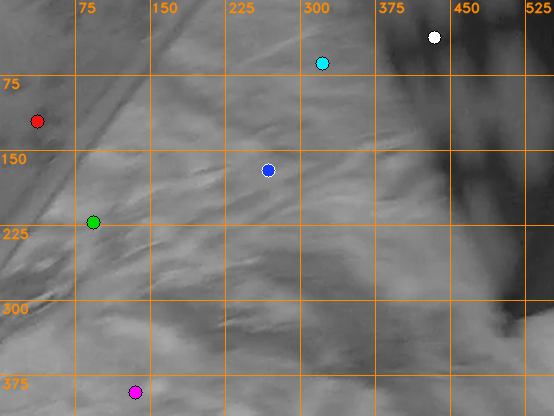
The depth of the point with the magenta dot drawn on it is 0.29 m.
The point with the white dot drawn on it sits 0.29 m from the camera.
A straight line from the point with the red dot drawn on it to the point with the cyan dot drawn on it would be 0.16 m long.
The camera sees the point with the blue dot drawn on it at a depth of 0.35 m.
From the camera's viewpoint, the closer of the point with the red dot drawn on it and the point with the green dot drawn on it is the point with the green dot drawn on it.
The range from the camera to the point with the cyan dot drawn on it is 0.40 m.
